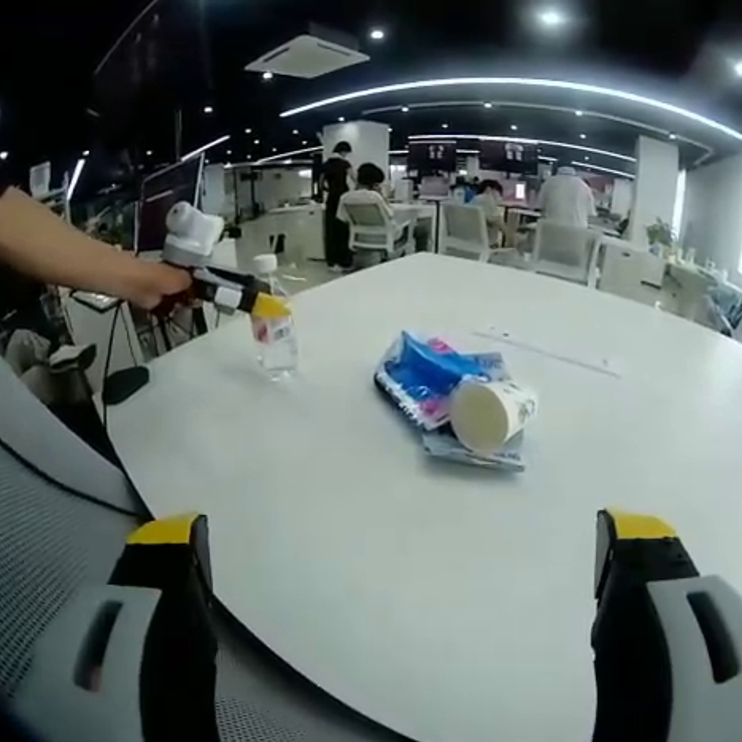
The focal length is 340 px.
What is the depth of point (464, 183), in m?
3.096
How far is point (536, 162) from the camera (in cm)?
253.2
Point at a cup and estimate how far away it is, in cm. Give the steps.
Location: (491, 412)
Opposite edges: (491, 454), (494, 382)
Span in pixels = sqrt((494 - 491)^2 + (454 - 382)^2) = 72 px
Physical span ≈ 7.0 cm
Depth = focal length * physical span / span in pixels = 340 * 7.0 / 72 = 33.1 cm
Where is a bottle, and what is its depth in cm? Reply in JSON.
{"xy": [272, 332], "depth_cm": 42.3}
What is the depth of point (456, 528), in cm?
27.2
